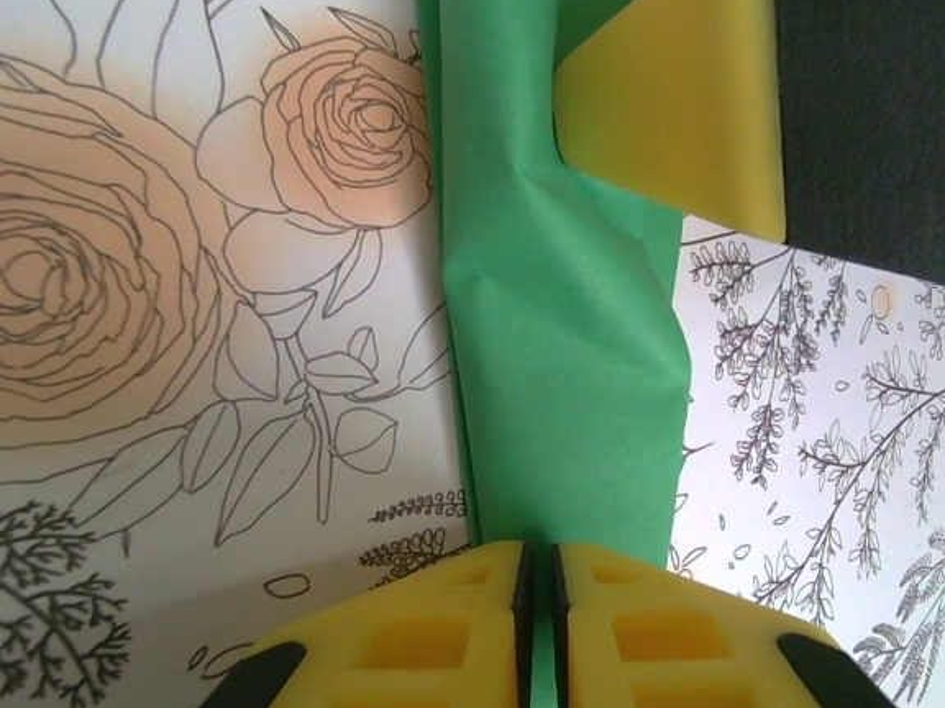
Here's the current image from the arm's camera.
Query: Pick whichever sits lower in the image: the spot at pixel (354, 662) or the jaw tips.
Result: In the image, the spot at pixel (354, 662) appears lower than the jaw tips.
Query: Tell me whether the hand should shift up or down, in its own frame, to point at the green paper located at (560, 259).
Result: Move up.
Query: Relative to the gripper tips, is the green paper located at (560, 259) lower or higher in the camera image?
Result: In the camera image, the green paper located at (560, 259) appears higher than the gripper tips.
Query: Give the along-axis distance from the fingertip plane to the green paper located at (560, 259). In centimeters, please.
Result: Roughly 1.8 centimeters ahead of the tips.
